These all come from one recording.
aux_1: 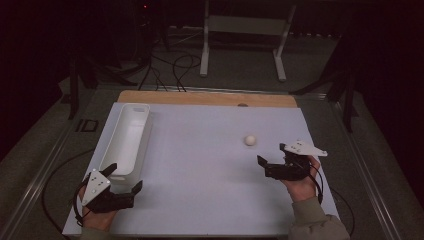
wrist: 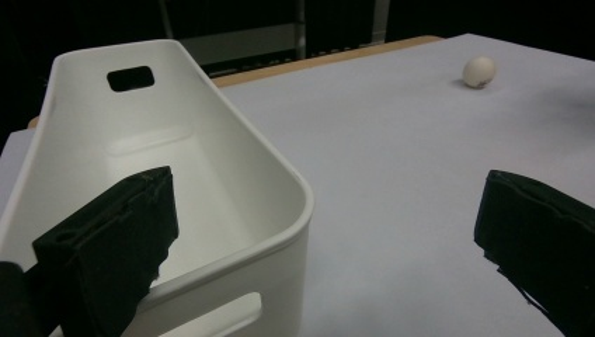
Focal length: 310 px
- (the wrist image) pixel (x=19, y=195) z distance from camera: 11.0 cm.
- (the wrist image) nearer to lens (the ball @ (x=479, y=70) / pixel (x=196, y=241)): Pixel (x=196, y=241).
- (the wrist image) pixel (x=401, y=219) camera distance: 22.9 cm.
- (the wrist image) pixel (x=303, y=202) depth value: 11.2 cm.
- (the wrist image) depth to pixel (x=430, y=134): 32.7 cm.
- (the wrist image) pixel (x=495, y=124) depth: 34.2 cm.
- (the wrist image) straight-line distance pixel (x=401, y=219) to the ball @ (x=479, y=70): 29.2 cm.
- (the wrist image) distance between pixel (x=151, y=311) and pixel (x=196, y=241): 14.7 cm.
